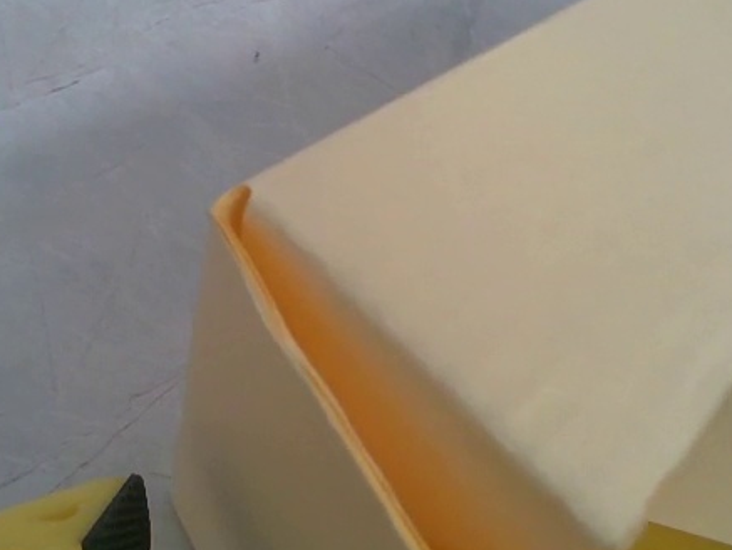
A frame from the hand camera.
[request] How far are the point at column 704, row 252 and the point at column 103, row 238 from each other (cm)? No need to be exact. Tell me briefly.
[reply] About 13 centimetres.
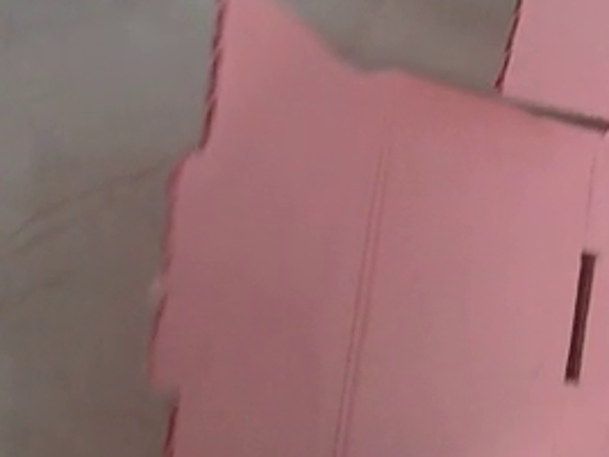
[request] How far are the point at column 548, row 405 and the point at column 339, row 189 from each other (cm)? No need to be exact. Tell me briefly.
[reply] About 5 centimetres.
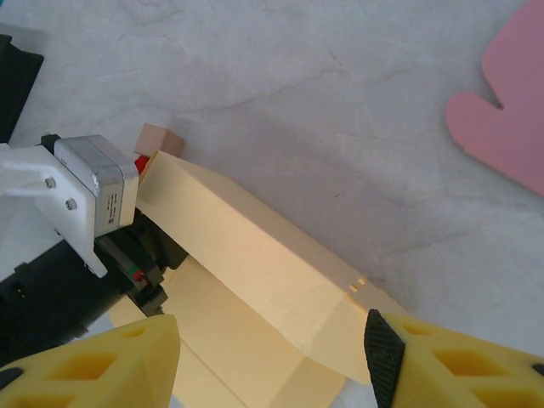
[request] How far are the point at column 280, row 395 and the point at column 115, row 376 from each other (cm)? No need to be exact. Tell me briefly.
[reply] About 23 centimetres.
